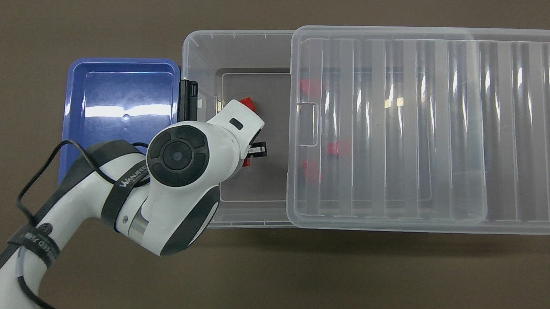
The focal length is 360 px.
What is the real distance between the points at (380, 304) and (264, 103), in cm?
53.6
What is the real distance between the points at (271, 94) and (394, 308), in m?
0.571
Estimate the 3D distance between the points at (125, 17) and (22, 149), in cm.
40.0
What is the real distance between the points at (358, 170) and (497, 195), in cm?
25.8
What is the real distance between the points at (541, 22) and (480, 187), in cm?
50.8
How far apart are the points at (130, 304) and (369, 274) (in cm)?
54.3
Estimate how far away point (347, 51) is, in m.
0.699
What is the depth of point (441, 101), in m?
0.686
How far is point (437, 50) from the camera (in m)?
0.700
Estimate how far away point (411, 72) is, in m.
0.697
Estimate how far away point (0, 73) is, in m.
0.880
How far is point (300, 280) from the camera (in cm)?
81.8
